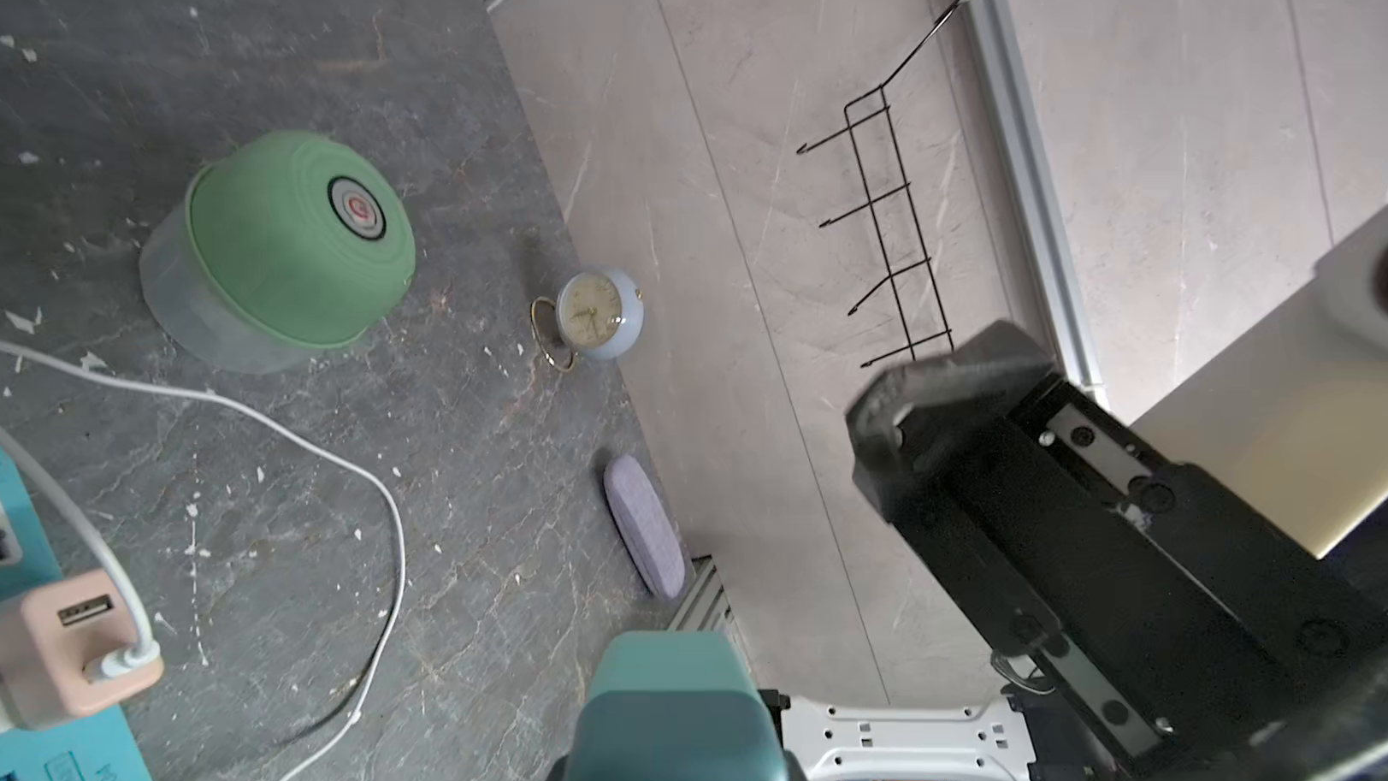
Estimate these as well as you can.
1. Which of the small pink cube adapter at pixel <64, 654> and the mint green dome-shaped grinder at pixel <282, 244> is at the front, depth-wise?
the small pink cube adapter
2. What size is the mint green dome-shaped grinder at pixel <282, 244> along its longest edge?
127 millimeters
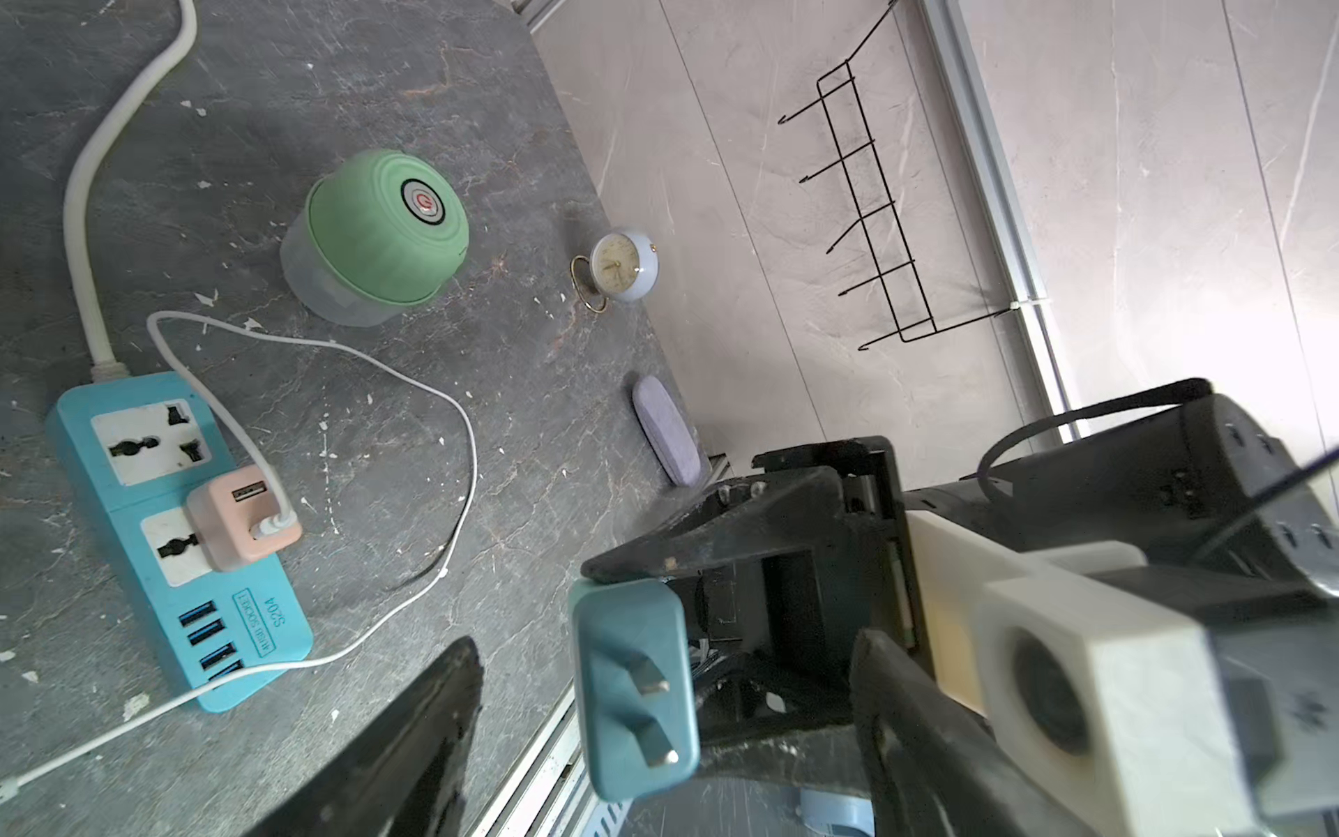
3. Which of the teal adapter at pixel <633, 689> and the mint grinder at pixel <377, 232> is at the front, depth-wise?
the teal adapter
